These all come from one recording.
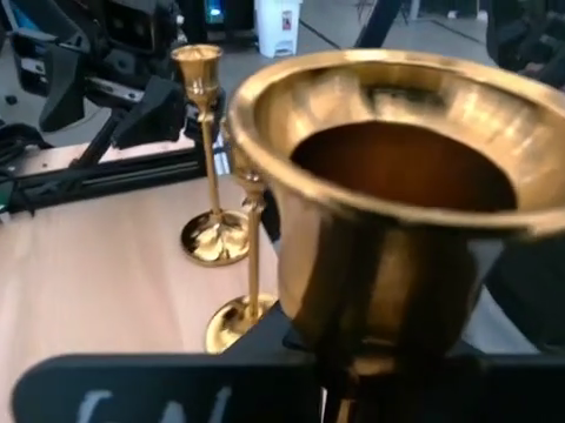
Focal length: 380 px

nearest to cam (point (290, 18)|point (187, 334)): point (187, 334)
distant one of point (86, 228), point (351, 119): point (86, 228)
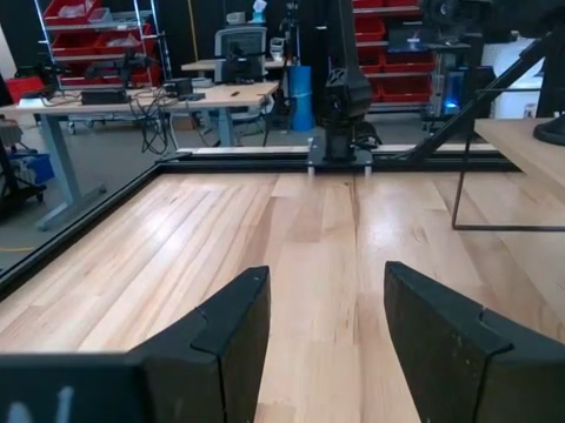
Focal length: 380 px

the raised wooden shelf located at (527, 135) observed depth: 374 mm
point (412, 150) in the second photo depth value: 705 mm
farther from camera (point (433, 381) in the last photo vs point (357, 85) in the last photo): point (357, 85) in the last photo
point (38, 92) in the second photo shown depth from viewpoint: 2454 mm
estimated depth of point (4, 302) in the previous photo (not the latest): 464 mm
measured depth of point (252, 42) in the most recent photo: 2808 mm
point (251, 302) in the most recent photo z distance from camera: 78 mm
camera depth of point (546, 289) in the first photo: 548 mm
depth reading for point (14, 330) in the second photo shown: 380 mm
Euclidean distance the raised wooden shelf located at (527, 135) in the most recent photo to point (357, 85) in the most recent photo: 341 mm
